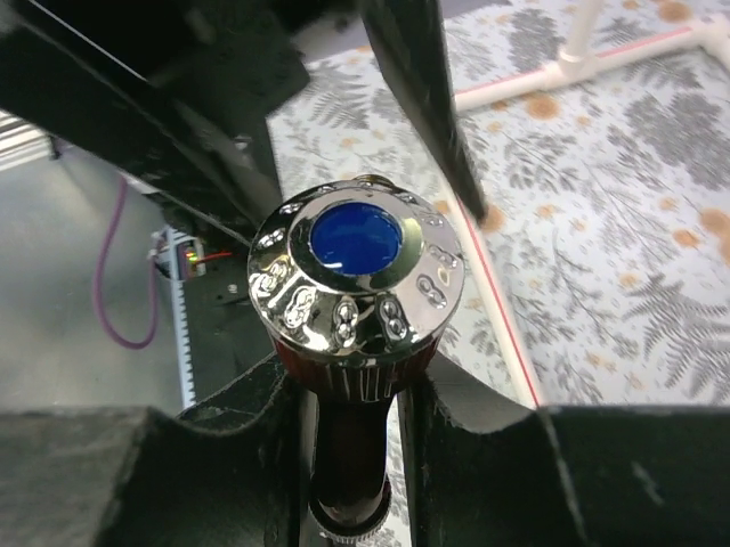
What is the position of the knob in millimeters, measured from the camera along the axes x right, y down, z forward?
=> (-1, -2, 77)
